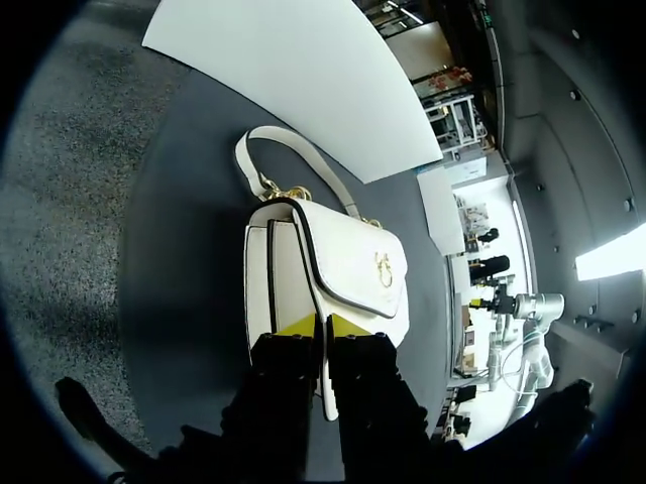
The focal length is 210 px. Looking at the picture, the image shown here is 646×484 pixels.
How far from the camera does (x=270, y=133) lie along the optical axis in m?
0.19

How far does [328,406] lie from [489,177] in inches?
229.46

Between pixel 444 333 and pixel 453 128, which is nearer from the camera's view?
pixel 444 333

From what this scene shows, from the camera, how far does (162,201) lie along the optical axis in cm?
10.9

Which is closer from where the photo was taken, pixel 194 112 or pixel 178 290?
pixel 178 290

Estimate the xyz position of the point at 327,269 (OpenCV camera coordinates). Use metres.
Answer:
(0.003, 0.016, 0.117)

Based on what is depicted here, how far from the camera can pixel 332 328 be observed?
0.319 ft

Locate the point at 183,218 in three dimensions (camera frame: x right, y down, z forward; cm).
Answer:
(-9.3, -1.5, 12.1)

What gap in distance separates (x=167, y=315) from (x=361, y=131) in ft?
0.84

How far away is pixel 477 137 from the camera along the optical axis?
2.99m

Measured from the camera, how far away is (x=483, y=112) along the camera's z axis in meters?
2.73

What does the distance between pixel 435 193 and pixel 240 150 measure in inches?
34.84

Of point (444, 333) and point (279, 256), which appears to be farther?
point (444, 333)

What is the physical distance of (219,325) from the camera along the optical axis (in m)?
0.13

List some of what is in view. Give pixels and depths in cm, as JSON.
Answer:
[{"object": "bag", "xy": [342, 262], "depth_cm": 13.0}]

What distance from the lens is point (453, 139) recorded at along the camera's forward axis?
319.4 cm

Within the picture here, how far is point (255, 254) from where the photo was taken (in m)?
0.14

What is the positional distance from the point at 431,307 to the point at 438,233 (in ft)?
1.03
